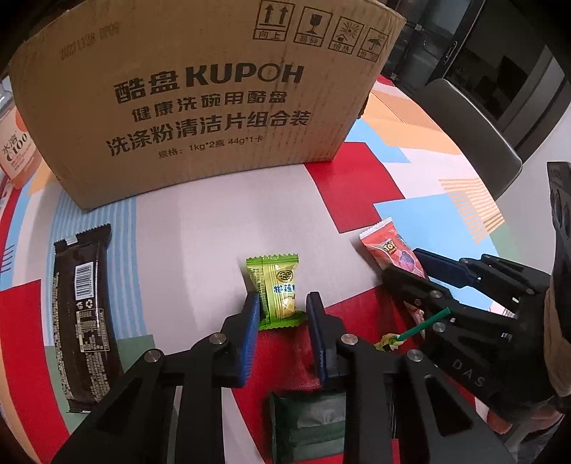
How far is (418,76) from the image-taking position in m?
0.974

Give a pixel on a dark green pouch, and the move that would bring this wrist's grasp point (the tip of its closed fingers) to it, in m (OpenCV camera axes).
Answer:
[306, 424], offset (0.013, 0.066, -0.041)

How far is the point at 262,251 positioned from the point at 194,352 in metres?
0.086

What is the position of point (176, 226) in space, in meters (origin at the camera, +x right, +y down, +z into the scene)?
(-0.074, -0.012, 0.140)

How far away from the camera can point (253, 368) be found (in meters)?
0.111

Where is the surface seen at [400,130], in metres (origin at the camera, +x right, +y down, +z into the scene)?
(0.186, -0.178, 0.278)

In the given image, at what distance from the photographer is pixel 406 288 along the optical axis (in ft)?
0.409

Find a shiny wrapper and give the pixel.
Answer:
(83,314)

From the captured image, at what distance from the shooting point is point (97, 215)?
12.9 cm

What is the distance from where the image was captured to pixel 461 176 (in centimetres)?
27.2

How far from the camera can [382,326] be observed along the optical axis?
136 mm

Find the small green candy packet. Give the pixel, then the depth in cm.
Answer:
(276,291), 12.0 cm

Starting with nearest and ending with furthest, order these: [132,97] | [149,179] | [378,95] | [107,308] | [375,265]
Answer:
[132,97]
[107,308]
[149,179]
[375,265]
[378,95]

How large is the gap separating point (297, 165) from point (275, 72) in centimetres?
9.6

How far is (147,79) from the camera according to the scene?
70 mm

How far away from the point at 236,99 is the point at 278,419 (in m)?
0.180

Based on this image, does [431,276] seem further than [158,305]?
Yes

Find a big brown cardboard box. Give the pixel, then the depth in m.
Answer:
[200, 104], 0.099 m

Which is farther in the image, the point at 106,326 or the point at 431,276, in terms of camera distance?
the point at 431,276

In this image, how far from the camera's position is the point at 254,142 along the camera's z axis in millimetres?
144

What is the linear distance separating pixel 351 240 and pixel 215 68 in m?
0.147
